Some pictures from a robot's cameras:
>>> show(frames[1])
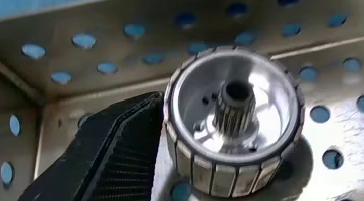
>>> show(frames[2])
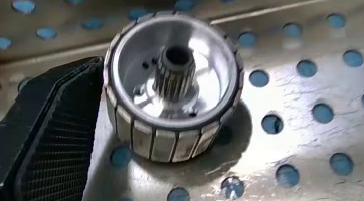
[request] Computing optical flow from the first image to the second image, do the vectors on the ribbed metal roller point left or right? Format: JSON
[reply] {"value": "left"}
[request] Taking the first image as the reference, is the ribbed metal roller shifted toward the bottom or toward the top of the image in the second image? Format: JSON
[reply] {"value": "toward the top"}
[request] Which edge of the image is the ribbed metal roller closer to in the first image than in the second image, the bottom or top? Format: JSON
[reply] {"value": "bottom"}
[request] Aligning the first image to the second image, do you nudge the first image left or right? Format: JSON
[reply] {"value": "left"}
